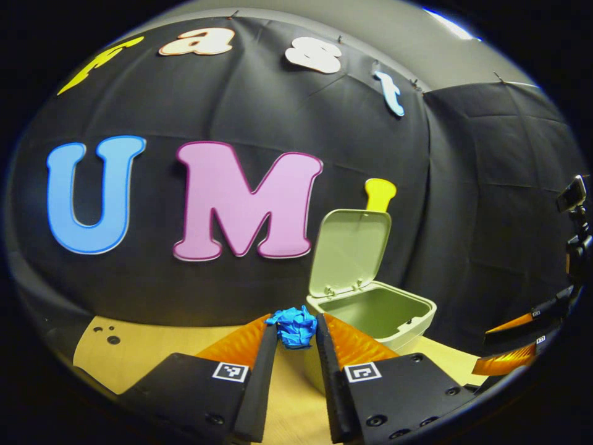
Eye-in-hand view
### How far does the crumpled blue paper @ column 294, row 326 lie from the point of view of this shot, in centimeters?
From the lens, the crumpled blue paper @ column 294, row 326 is about 11.8 cm away.

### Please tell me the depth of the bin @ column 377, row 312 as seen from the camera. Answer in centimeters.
The camera sees the bin @ column 377, row 312 at a depth of 38.5 cm.

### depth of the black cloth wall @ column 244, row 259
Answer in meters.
The z-distance from the camera to the black cloth wall @ column 244, row 259 is 0.468 m.

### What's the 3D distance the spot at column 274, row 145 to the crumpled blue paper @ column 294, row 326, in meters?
Straight-line distance, the spot at column 274, row 145 to the crumpled blue paper @ column 294, row 326: 0.444 m.

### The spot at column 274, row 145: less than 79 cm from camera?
yep

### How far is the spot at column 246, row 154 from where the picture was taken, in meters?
In camera coordinates, the spot at column 246, row 154 has a depth of 0.421 m.

